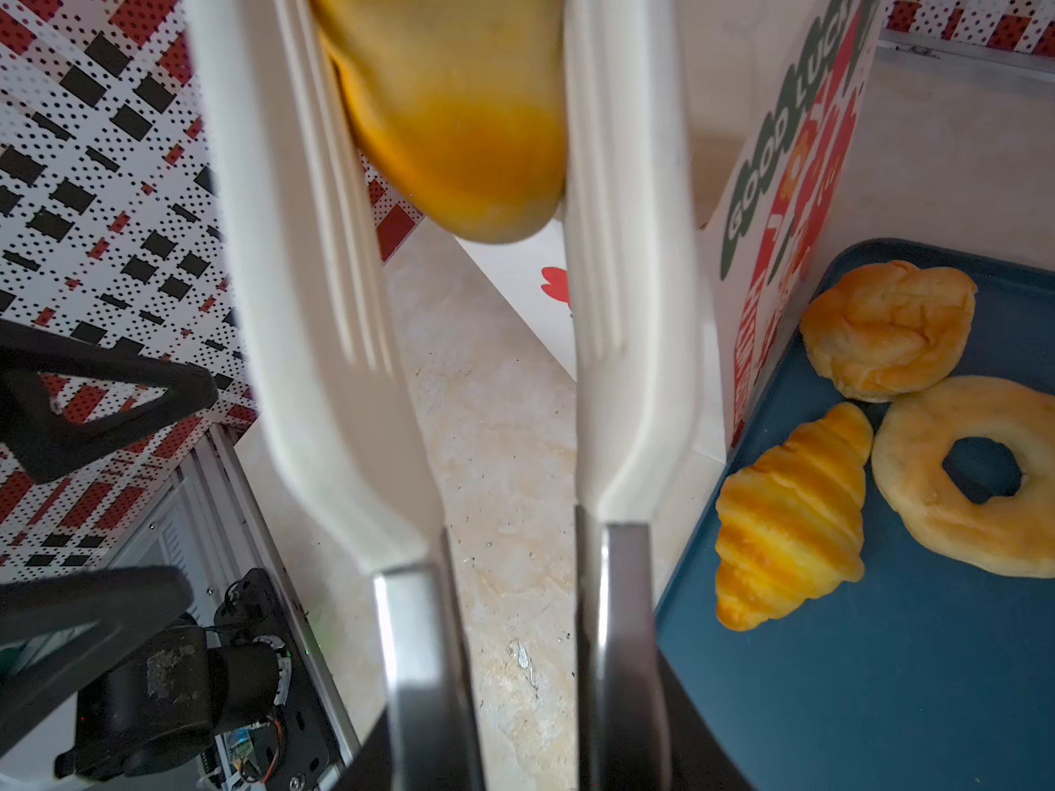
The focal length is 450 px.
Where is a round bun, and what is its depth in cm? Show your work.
Position in the image: (889, 328)
Endpoints: (873, 402), (896, 260)
Apparent span = sqrt((896 - 873)**2 + (402 - 260)**2) = 144 px
True span ~ 8.6 cm
Depth = focal length * true span / apparent span = 450 * 8.6 / 144 = 26.9 cm
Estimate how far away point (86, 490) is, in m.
0.529
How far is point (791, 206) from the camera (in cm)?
16.7
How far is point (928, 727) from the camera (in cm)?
24.2
